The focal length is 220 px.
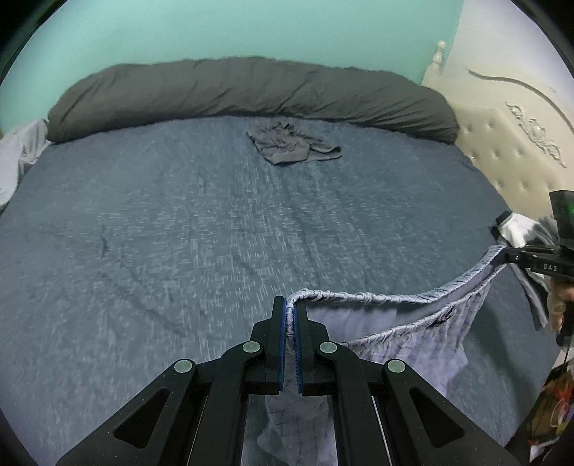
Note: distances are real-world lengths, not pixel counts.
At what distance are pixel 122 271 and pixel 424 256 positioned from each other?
0.551 meters

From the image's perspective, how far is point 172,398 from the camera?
0.047m

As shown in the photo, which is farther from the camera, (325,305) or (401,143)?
(401,143)

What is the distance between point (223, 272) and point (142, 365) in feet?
0.584

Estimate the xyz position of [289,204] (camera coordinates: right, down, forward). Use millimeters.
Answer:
(4, -74, 414)

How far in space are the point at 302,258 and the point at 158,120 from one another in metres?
0.629

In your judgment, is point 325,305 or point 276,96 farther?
point 276,96

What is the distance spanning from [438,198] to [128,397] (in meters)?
0.816

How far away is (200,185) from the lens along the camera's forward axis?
1.329ft

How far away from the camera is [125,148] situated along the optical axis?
45.2 cm

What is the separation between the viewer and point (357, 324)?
132 mm

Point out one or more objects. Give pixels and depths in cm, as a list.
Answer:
- crumpled grey garment [294,147]: 51.3 cm
- bedspread [179,233]: 33.3 cm

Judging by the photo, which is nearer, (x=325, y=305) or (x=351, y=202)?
(x=325, y=305)

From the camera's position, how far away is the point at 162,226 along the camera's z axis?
0.333 meters

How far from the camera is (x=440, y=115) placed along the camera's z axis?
695mm

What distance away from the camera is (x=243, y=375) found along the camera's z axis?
0.063 m

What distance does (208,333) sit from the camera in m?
0.253

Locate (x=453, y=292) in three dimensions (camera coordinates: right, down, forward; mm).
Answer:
(157, 46, 162)
